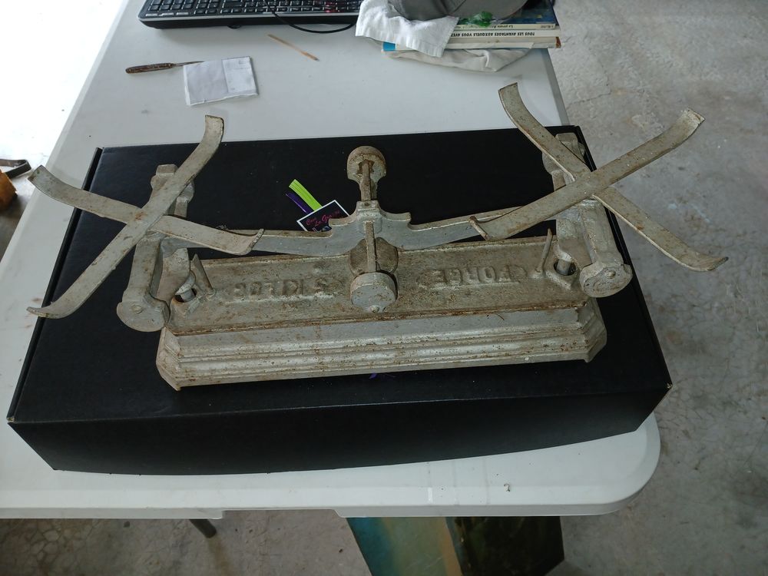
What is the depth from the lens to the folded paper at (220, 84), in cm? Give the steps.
Opposite edges: (184, 87), (255, 75)
Physical size across the view: about 11.5 cm
Size in pixels = sqrt((255 - 184)^2 + (87 - 75)^2) = 72 px
Focal length: about 580 px
Distance from the camera = focal length * physical size / size in pixels = 580 * 11.5 / 72 = 92.6 cm
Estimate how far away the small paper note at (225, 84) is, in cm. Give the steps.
Opposite edges: (184, 87), (255, 75)
Physical size across the view: about 11.5 cm
Size in pixels = sqrt((255 - 184)^2 + (87 - 75)^2) = 72 px
Distance from the camera = focal length * physical size / size in pixels = 580 * 11.5 / 72 = 92.6 cm
